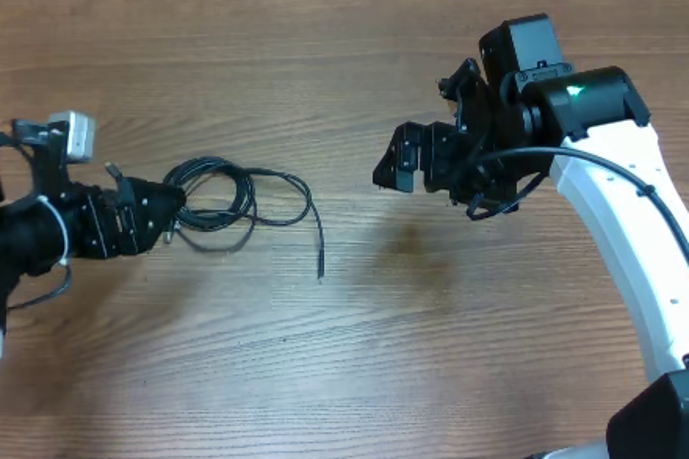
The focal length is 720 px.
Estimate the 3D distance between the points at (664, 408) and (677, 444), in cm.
2.1
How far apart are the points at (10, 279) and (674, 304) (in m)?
0.452
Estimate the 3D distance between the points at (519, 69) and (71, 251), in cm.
41.1
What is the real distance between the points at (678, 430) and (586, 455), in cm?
19.5
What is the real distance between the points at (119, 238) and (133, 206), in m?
0.035
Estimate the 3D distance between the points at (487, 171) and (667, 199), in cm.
18.8
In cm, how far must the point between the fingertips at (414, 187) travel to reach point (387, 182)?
6.8
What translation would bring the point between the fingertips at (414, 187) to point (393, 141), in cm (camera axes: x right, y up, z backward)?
-3.5, 4.2, 7.3
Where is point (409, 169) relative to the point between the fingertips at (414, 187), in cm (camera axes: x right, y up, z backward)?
-2.3, 1.3, 9.5
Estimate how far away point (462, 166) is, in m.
0.672
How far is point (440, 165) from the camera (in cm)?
67.8
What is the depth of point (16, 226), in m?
0.586
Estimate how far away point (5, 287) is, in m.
0.519
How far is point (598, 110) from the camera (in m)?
0.516
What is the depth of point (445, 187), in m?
0.675
